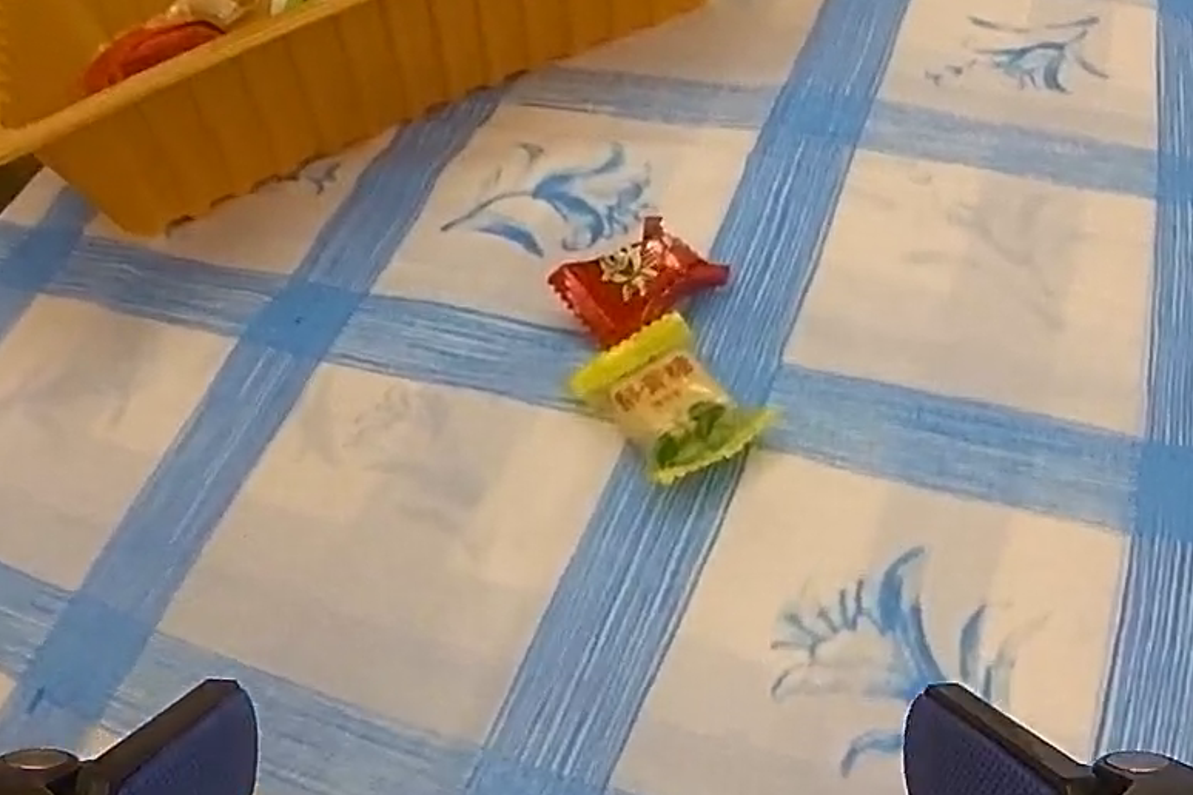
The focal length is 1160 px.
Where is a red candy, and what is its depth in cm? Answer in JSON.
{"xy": [621, 291], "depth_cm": 28.6}
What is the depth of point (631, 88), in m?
0.361
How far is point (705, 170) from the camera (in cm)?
32.8
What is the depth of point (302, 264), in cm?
33.3
